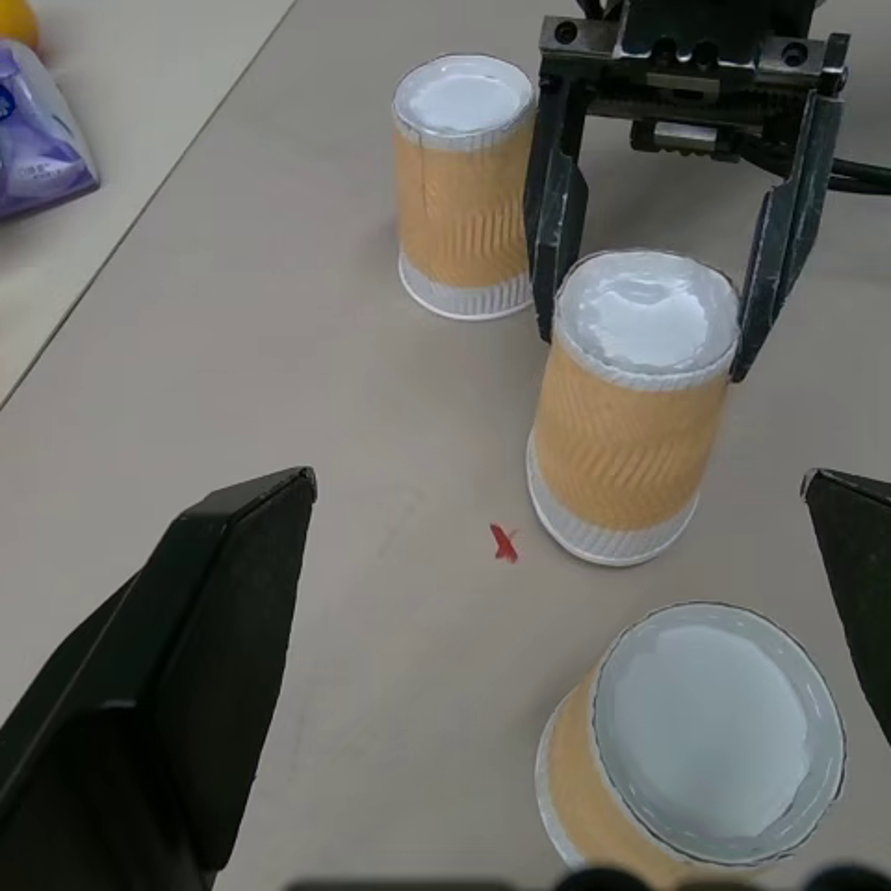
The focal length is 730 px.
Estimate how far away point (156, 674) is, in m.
0.06
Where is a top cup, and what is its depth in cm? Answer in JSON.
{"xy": [464, 110], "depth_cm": 26.2}
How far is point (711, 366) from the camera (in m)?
0.19
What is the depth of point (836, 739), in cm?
14.6
